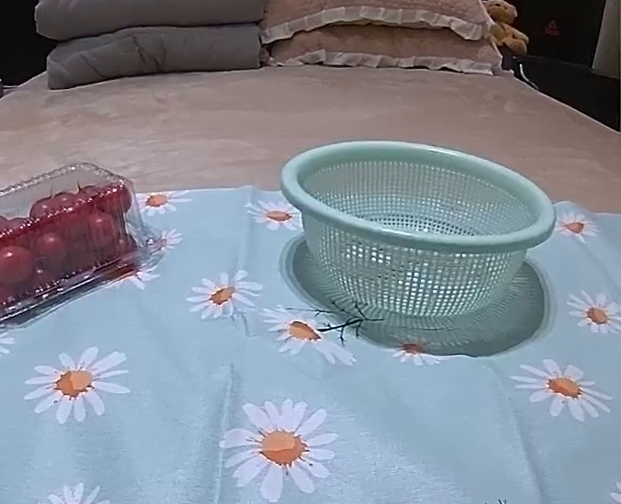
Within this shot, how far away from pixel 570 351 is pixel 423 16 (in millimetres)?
1363

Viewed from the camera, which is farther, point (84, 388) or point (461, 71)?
point (461, 71)

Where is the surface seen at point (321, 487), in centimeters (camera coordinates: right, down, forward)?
(0.8, 11.4, 26.0)

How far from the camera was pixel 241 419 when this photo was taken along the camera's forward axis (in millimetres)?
295

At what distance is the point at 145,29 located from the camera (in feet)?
4.685

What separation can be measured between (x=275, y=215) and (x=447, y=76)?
1090mm

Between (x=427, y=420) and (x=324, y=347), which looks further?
(x=324, y=347)

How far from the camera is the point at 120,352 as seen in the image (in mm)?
341

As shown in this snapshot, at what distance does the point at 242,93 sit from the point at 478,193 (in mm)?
751

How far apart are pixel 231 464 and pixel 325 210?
0.171 m

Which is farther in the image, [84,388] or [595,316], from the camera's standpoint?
[595,316]

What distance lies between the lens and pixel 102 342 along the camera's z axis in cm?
34.8

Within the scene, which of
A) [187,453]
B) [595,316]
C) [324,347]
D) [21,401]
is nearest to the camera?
[187,453]

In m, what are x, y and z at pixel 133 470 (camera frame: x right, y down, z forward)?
(-0.089, 0.110, 0.262)

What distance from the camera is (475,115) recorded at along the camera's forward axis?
3.295 feet

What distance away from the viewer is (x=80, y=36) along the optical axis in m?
1.427

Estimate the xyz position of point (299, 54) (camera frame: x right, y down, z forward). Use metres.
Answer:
(-0.018, -0.567, 1.560)

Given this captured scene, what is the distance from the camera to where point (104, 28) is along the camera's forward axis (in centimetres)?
141.1

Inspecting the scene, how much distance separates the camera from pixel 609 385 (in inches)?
13.25

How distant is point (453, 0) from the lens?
151.7cm

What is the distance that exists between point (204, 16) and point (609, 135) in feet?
3.424

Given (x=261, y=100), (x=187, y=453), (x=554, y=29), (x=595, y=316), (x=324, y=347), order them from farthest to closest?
1. (x=554, y=29)
2. (x=261, y=100)
3. (x=595, y=316)
4. (x=324, y=347)
5. (x=187, y=453)

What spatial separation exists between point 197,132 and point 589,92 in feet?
5.023
